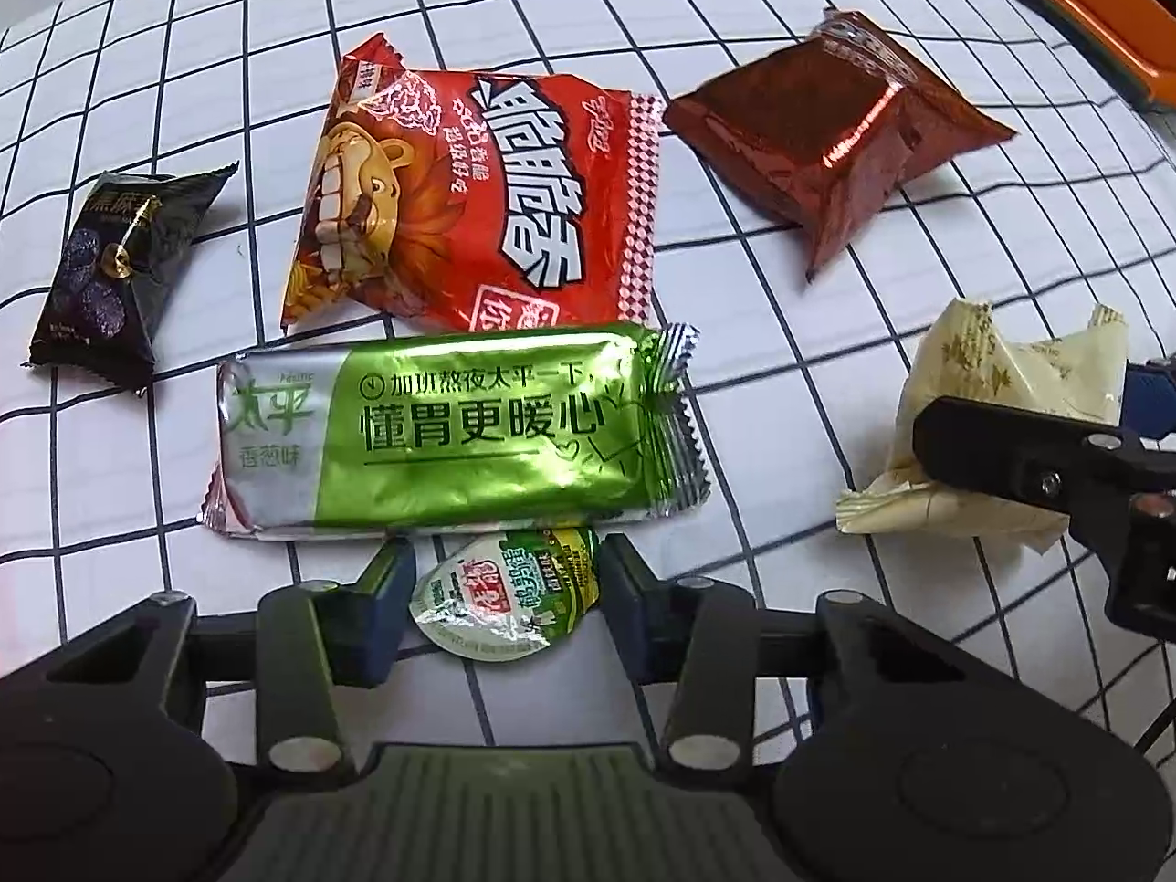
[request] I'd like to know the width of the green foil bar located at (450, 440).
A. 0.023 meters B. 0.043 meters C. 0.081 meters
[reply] B
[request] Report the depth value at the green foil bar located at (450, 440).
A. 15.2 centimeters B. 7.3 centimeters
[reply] A
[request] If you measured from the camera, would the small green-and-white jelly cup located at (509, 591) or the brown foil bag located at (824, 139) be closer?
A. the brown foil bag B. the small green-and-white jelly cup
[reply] B
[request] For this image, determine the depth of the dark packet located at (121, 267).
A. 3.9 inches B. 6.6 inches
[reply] B
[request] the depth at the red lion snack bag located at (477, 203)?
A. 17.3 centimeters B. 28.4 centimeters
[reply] A
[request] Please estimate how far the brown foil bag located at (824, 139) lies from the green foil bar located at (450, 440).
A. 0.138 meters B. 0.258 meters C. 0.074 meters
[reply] A
